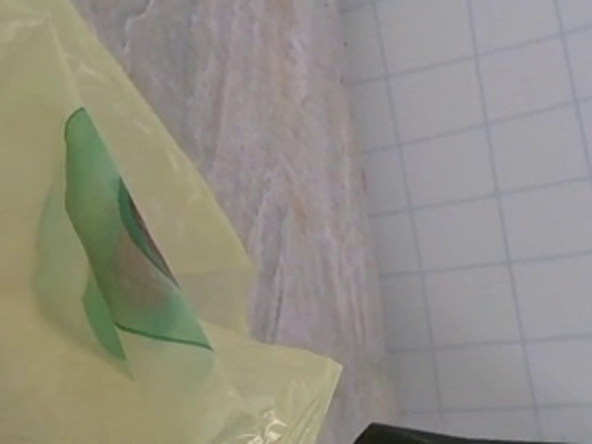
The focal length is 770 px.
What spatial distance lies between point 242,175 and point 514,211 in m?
0.353

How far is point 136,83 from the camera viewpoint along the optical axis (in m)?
0.430

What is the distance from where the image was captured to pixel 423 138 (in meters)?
0.827

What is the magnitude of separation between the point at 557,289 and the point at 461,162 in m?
0.154

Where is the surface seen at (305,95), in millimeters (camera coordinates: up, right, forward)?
(109, 7, 673)

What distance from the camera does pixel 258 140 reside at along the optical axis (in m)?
0.571

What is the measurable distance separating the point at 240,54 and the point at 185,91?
9.9 centimetres

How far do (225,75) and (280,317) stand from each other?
17.4cm

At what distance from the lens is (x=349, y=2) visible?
2.852ft

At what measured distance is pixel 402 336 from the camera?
2.663ft

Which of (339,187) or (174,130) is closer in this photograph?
(174,130)

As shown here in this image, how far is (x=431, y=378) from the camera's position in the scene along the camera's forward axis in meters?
0.800

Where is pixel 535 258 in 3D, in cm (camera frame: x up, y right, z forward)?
(-3.5, 22.6, 77.7)

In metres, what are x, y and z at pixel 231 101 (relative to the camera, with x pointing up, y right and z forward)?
(0.084, -0.046, 0.540)

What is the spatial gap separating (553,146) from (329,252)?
0.867 ft

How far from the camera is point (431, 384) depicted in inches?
31.46

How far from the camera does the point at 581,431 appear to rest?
29.54 inches

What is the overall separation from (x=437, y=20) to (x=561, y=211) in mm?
232

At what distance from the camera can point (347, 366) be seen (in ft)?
2.158
